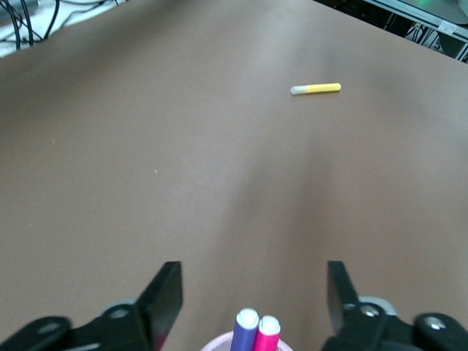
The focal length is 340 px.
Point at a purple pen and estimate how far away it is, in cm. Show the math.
Pixel: (246, 325)
Endpoints: (234, 328), (256, 333)
Apparent size = sqrt((256 - 234)^2 + (333 - 328)^2) = 23 px
Real size ≈ 1.5 cm
Distance from the camera = focal length * real size / apparent size = 340 * 1.5 / 23 = 22.2 cm
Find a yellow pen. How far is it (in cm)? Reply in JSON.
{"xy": [325, 88], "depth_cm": 73.0}
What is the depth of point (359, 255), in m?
0.433
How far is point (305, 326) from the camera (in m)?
0.345
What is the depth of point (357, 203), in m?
0.505
